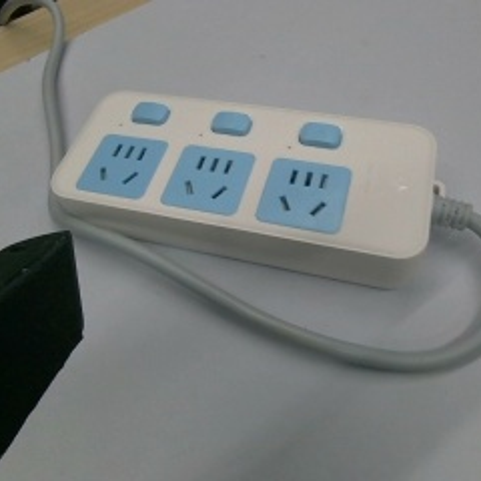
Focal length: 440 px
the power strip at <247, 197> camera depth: 18.1 centimeters
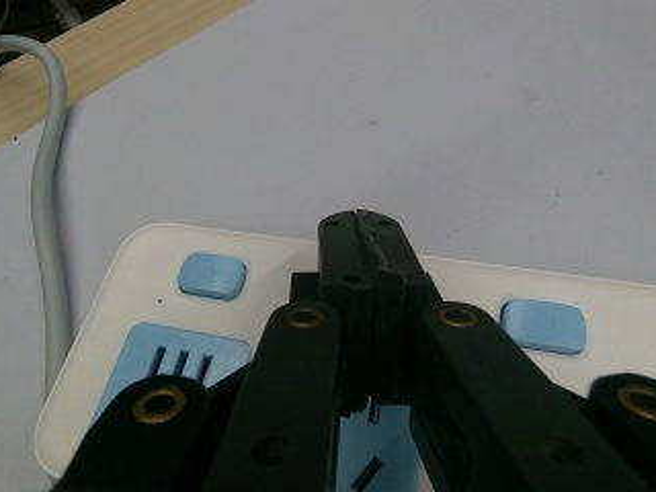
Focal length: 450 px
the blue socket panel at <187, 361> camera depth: 11.0 centimeters
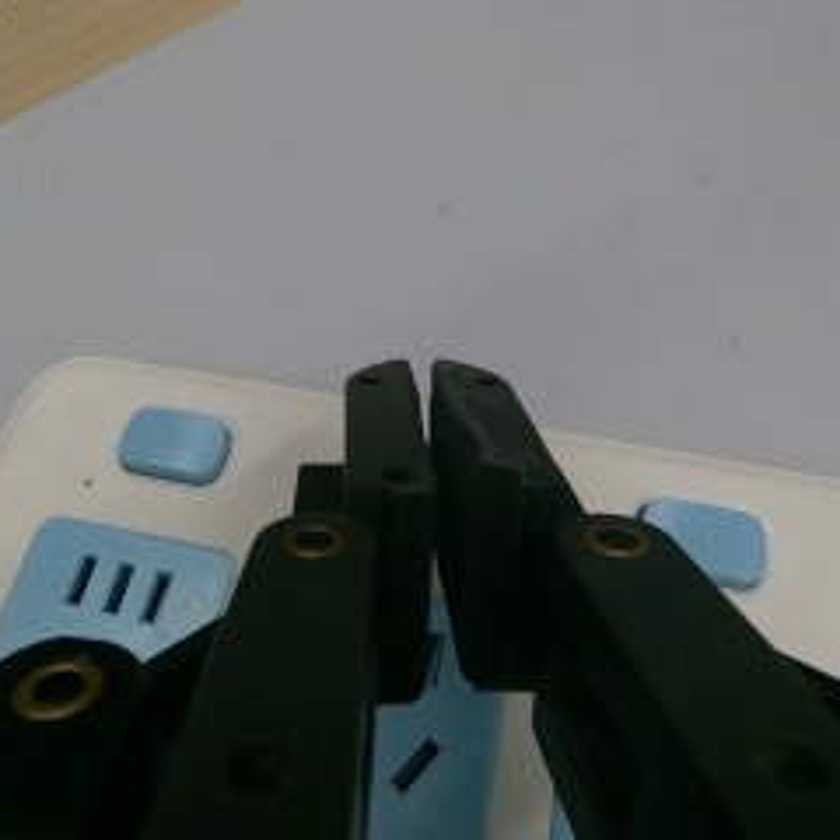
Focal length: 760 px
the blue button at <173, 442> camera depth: 12.6 centimeters
